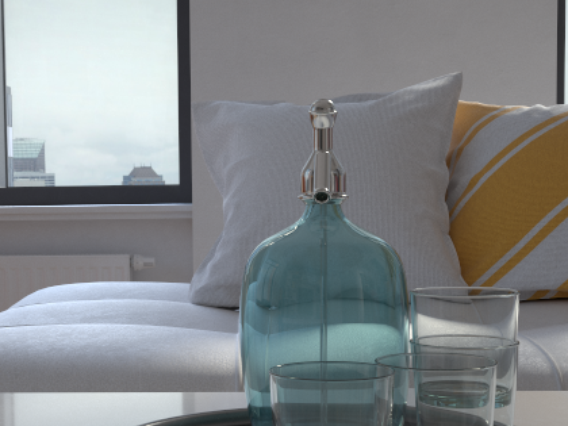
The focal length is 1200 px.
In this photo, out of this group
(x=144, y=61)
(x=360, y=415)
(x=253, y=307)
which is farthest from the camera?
(x=144, y=61)

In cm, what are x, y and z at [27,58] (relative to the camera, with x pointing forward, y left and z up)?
(380, 82, 49)

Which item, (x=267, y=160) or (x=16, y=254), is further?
(x=16, y=254)

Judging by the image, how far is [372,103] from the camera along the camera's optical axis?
2305 millimetres

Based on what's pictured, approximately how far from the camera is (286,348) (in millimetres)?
876

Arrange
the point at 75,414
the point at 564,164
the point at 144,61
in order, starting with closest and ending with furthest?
the point at 75,414, the point at 564,164, the point at 144,61

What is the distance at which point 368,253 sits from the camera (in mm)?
889

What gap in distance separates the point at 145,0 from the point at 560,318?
2.18 meters

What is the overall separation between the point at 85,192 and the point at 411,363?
296 cm

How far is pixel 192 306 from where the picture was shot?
2.15 m

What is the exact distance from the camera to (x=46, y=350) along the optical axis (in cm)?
161

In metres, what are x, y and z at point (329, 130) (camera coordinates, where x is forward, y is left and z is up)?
(0.93, -0.03, 0.06)

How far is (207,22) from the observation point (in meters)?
3.36

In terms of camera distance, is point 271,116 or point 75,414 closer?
point 75,414

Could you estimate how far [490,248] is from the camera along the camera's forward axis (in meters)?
2.18

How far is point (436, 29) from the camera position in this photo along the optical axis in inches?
133

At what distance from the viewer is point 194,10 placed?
335cm

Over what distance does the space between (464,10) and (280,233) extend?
8.43 ft

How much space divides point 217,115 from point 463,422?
1.74m

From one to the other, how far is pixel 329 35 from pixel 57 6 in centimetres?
96

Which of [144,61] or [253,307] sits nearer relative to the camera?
[253,307]

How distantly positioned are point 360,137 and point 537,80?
4.26 ft

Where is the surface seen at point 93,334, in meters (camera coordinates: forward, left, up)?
(1.71, 0.27, -0.18)
